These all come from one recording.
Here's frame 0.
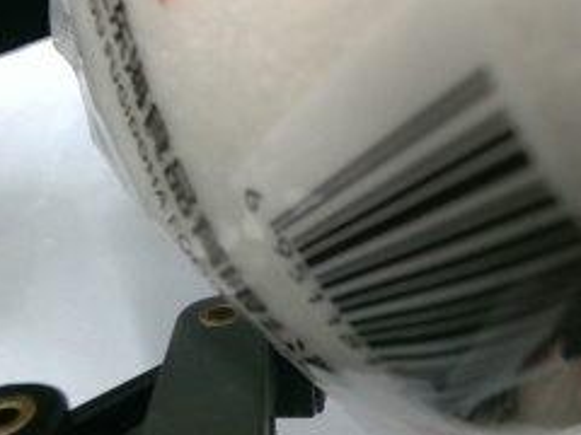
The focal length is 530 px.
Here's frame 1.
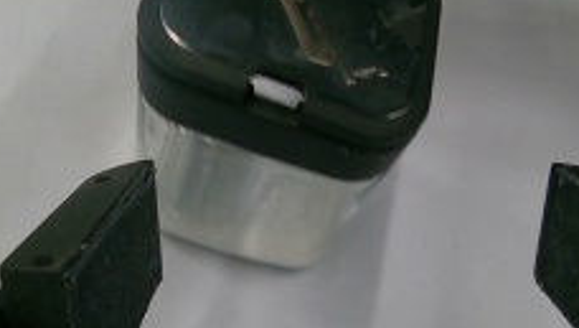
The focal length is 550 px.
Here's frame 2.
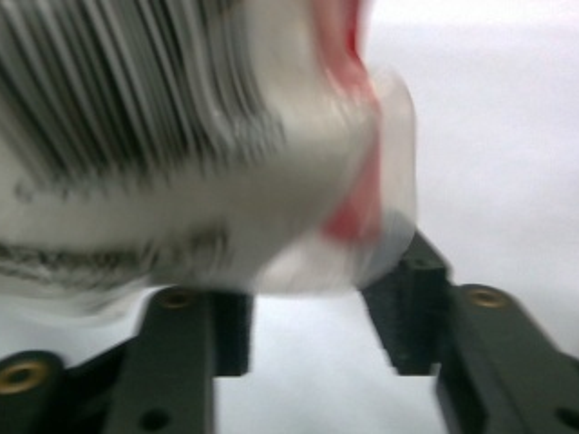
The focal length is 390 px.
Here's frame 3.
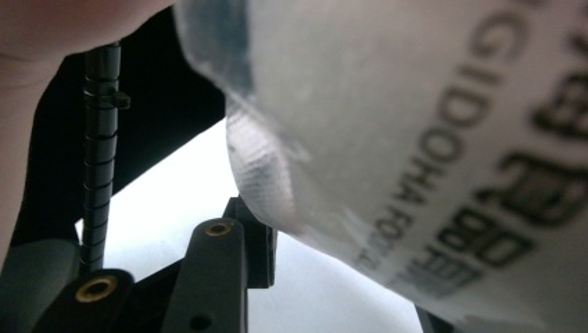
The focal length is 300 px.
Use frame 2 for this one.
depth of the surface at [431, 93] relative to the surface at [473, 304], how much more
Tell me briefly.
Estimated 18.2 cm.
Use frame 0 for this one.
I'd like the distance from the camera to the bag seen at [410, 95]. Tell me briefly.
Estimated at 3.6 cm.
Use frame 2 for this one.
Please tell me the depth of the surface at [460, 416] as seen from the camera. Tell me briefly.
About 6.7 cm.
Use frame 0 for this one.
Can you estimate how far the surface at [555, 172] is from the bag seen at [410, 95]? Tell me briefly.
The distance is about 1.2 cm.
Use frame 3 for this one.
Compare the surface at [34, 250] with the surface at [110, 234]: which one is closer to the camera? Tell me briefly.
The surface at [34, 250] is the nearer one.
